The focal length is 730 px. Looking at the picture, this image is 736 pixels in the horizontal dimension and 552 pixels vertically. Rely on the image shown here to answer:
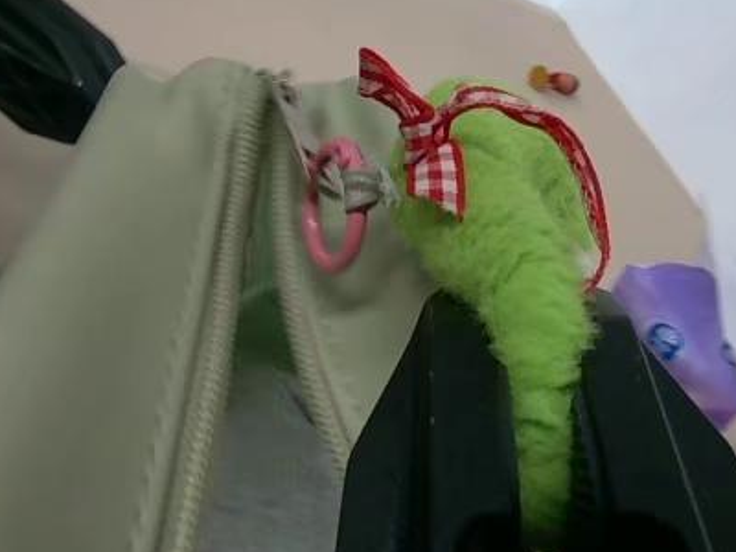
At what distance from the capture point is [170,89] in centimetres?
12.8

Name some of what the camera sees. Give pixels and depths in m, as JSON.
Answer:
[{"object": "green plush keychain", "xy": [505, 241], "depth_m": 0.078}]

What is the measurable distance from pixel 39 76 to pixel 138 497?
0.135m

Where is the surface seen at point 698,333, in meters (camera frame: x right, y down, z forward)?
(0.189, 0.034, 0.405)

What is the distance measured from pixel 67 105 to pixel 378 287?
0.120 metres

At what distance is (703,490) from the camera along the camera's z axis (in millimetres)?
61

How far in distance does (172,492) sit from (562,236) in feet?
0.181

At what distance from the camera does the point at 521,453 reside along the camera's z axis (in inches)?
2.68

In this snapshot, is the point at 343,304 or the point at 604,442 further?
the point at 343,304

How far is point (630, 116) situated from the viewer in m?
0.777

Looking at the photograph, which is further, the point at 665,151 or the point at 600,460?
the point at 665,151

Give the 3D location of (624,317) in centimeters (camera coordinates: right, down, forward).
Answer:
(2.7, 0.4, 7.4)

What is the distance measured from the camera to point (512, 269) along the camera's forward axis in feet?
0.249

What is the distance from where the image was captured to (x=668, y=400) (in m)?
0.066

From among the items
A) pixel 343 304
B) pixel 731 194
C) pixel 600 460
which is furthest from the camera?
pixel 731 194

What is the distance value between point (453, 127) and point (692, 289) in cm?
39.0

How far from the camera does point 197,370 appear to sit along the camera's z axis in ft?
0.342

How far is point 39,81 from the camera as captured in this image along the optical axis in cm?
18.9
